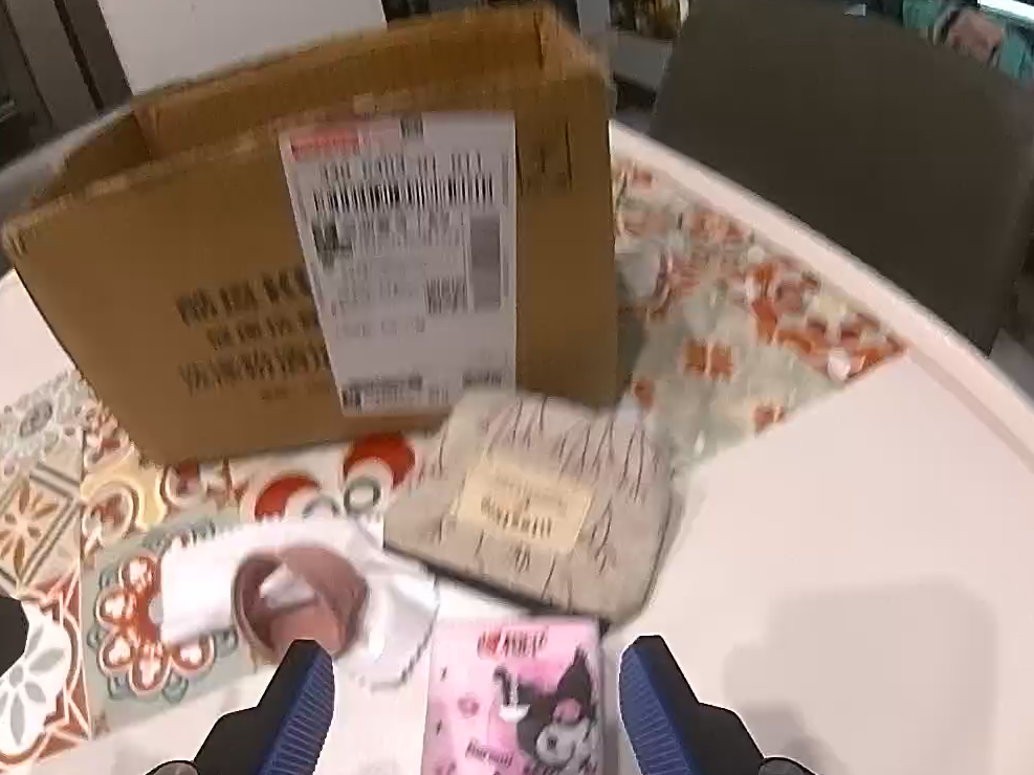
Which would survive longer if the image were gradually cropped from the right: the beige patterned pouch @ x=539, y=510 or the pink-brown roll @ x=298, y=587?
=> the pink-brown roll
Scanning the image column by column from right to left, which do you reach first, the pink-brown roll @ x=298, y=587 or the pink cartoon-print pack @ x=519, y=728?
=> the pink cartoon-print pack
